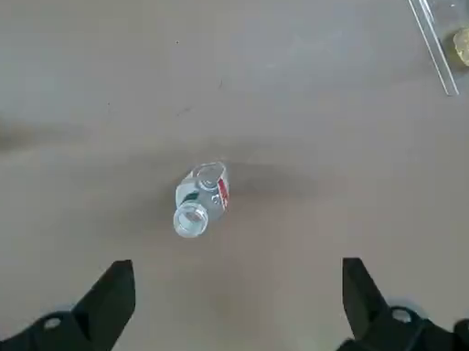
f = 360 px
### What distance along the pointing axis separates the jaws from the drink near 200,199?
(A) 28.8 cm
(B) 40.4 cm
A

### To center the gripper on the drink near 200,199, go left or right?
(A) right
(B) left
B

